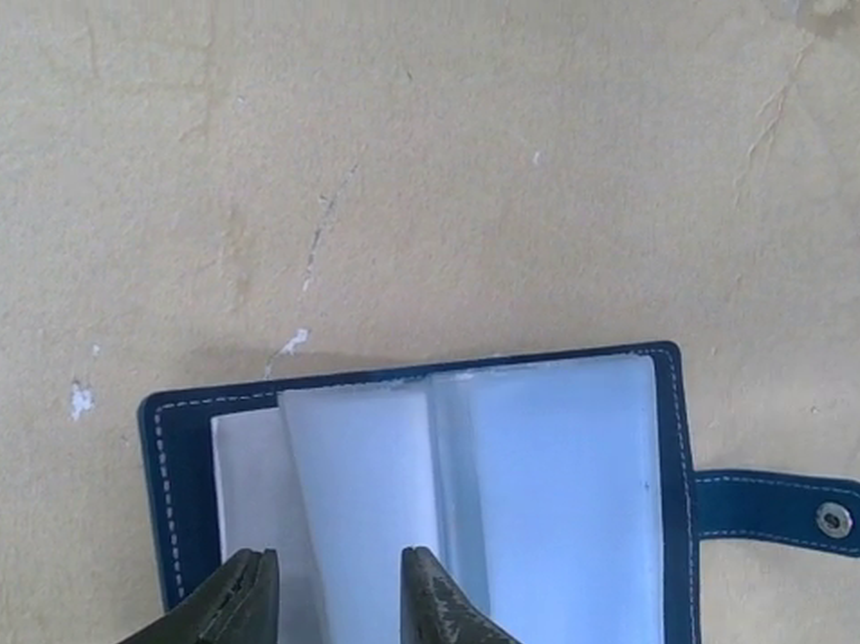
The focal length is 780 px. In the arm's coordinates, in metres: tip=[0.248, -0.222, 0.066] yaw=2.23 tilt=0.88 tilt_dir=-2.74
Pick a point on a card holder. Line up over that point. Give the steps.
Card holder: pixel (734, 504)
Going straight down, the gripper lands at: (300, 543)
Gap right in the picture ~ 0.133 m
Gap up in the picture ~ 0.006 m
Picture right, in the arm's axes = (cos(yaw), sin(yaw)) = (cos(2.23), sin(2.23)) = (-0.612, 0.790)
Picture up, in the arm's axes = (-sin(yaw), cos(yaw)) = (-0.790, -0.612)
Move = gap right * picture right + gap up * picture up = 0.133 * (-0.612, 0.790) + 0.006 * (-0.790, -0.612) = (-0.086, 0.101) m
Goal = tip + move = (0.248, -0.222) + (-0.086, 0.101) = (0.162, -0.121) m
Distance to move = sqrt((-0.086)**2 + 0.101**2) = 0.133 m
Lined up already (within 0.02 m)? 0.133 >= 0.02, so no
